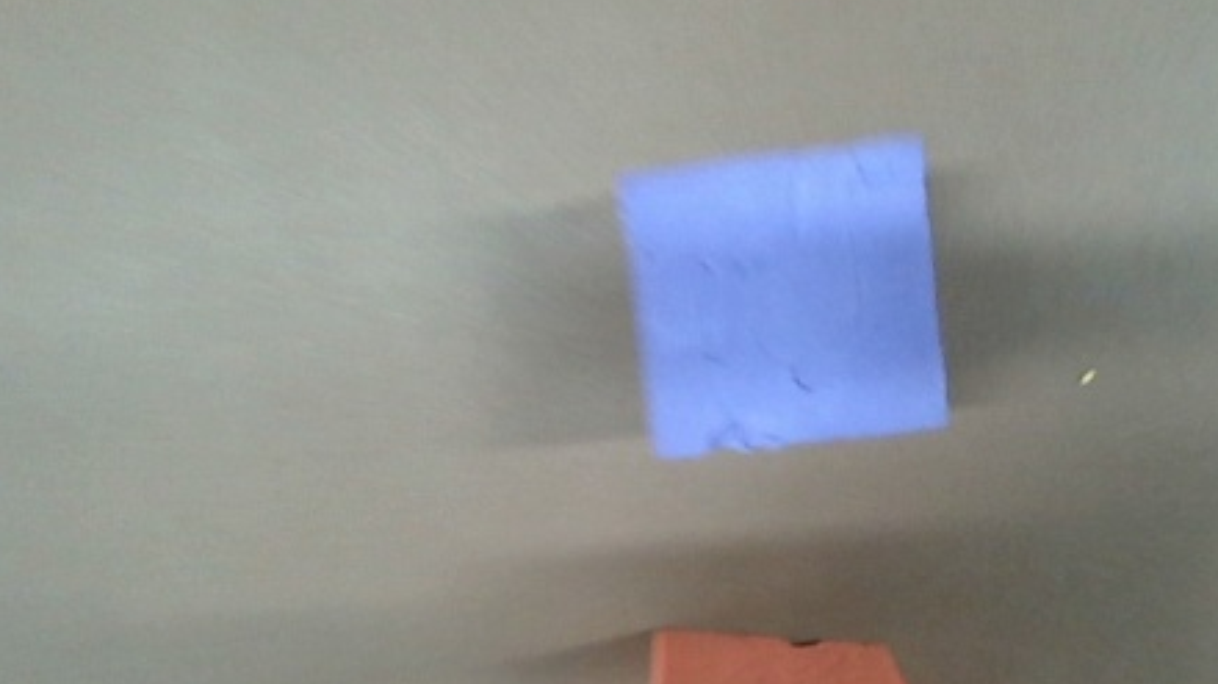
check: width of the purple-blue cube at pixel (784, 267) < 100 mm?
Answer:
yes
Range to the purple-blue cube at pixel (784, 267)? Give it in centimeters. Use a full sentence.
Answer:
In this image, the depth of the purple-blue cube at pixel (784, 267) is roughly 22 cm.
